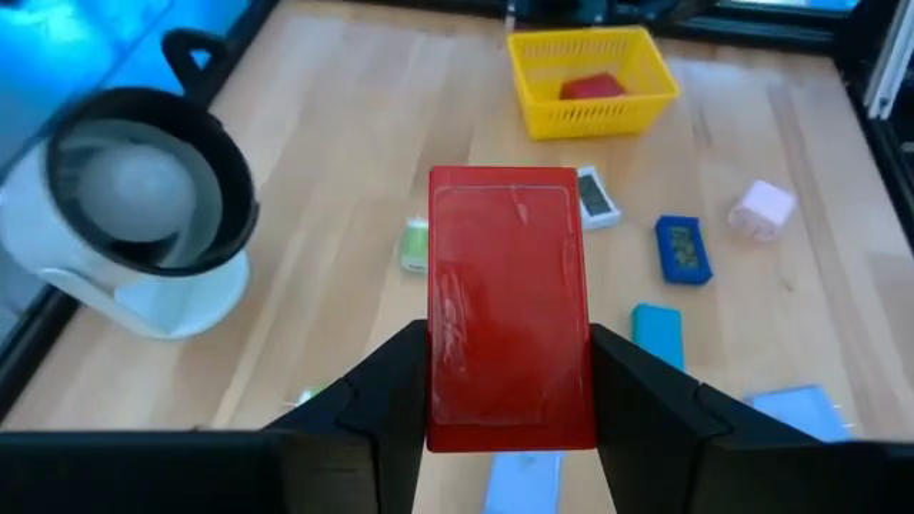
Prompt: What is the real-world size of the flat red block seen at (511, 303) at its longest?
Response: 59 mm

Prompt: Jaw opening for the flat red block seen at (511, 303)?
Response: 33 mm

Prompt: Quick one: depth of the flat red block seen at (511, 303)?
Response: 95 mm

